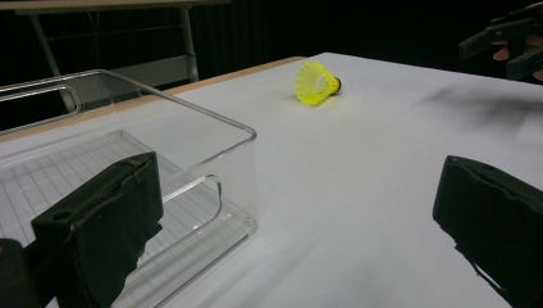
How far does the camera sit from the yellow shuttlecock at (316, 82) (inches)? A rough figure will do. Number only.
17

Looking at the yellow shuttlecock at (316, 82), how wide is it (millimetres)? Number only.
63

